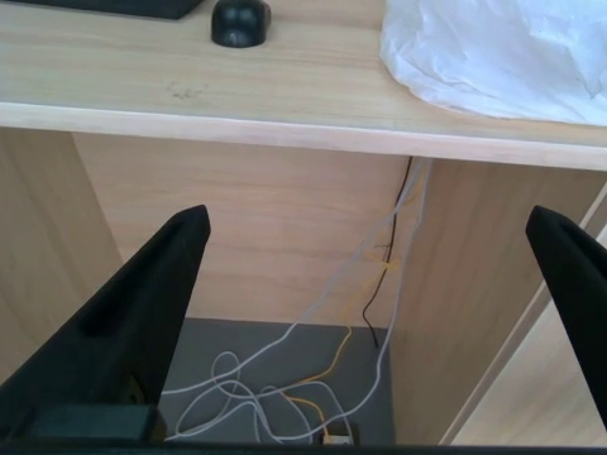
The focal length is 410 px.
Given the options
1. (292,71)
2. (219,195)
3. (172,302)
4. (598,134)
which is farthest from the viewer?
(219,195)

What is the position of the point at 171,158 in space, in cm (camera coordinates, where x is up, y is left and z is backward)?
(15.6, 29.6, -97.9)

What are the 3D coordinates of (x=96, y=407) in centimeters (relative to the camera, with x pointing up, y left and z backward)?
(-2.9, 3.3, -6.9)

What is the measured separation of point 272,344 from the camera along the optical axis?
4.209ft

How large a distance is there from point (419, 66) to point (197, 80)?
7.26 inches

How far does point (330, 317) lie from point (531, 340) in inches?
34.17

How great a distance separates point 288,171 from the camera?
3.182 feet

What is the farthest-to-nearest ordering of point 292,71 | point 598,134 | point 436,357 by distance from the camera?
point 436,357, point 292,71, point 598,134

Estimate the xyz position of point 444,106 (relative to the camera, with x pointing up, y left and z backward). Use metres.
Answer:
(0.098, -0.115, -0.331)

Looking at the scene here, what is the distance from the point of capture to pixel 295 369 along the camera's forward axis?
4.037ft

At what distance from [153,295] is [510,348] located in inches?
20.33

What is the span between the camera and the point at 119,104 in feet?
1.06

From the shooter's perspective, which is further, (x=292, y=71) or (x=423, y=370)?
(x=423, y=370)

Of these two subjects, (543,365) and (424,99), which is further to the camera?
(543,365)

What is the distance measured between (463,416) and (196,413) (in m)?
0.79

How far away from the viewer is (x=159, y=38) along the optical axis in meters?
0.42

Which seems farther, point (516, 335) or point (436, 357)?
point (436, 357)

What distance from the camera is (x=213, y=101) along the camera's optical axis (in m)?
0.33

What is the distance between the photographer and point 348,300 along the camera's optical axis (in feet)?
4.05

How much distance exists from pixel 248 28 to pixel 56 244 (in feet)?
2.42

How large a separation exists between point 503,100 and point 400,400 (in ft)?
3.10

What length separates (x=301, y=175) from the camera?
0.97 metres

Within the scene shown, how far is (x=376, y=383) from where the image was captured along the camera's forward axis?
3.900ft
